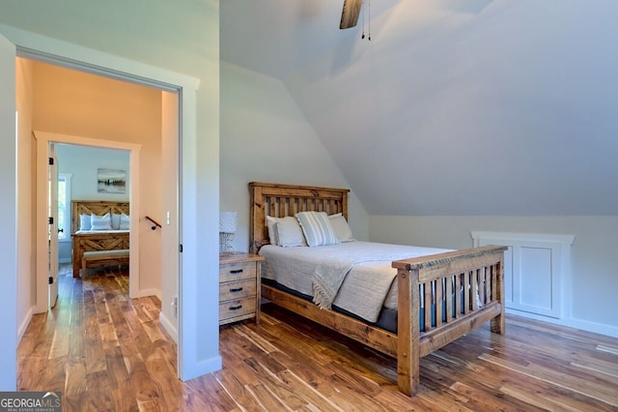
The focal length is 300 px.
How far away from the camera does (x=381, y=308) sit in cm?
203

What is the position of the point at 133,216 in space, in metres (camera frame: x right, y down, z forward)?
(-2.26, 0.13, 3.88)

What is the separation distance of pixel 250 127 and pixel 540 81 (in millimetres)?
2741

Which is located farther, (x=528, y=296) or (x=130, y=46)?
(x=528, y=296)

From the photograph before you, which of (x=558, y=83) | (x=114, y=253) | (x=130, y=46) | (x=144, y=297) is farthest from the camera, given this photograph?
(x=114, y=253)

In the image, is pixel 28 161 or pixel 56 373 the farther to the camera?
pixel 28 161

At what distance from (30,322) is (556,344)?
4.79 metres

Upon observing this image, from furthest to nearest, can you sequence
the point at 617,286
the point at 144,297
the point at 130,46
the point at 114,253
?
the point at 114,253 → the point at 144,297 → the point at 617,286 → the point at 130,46

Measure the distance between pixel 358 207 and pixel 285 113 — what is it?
1875mm

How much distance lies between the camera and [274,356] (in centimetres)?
230

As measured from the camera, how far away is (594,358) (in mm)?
2285

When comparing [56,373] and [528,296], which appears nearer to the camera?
[56,373]

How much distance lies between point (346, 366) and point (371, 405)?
0.46 m

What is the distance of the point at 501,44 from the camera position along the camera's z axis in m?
2.18

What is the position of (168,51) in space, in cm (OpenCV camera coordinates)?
(-90, -98, 192)

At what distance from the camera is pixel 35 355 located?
7.41ft

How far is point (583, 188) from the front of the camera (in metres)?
2.67

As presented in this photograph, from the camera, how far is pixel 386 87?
2.97 m

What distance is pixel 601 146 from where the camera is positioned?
7.66 ft

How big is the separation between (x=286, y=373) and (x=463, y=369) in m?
1.24

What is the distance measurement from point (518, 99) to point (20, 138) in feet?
13.9

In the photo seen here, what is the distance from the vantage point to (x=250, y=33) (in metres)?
2.75

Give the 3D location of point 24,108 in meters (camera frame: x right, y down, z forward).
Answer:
(-2.65, -0.90, 2.80)
